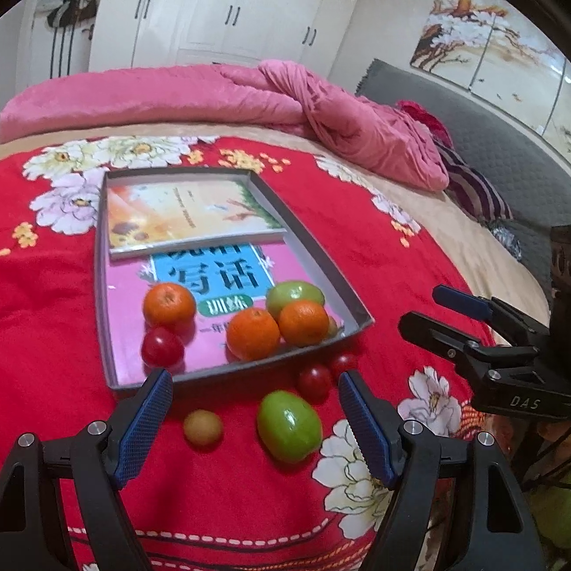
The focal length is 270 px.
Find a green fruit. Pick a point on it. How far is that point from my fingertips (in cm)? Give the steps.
Where the fingertips would meet: at (257, 371), depth ~ 13.1 cm
Green fruit: at (291, 292), depth ~ 22.7 cm
Forward = object depth - fingertip depth = 22.7 - 13.1 = 9.6 cm
Right of the fingertips ~ 2.8 cm
Down from the fingertips ~ -4.2 cm
Distance = sqrt(forward**2 + right**2 + down**2) = sqrt(9.6**2 + 2.8**2 + (-4.2)**2) = 10.8 cm
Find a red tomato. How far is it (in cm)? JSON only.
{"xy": [161, 347], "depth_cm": 17.0}
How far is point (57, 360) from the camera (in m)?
0.17
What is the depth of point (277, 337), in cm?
19.6
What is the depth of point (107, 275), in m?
0.23
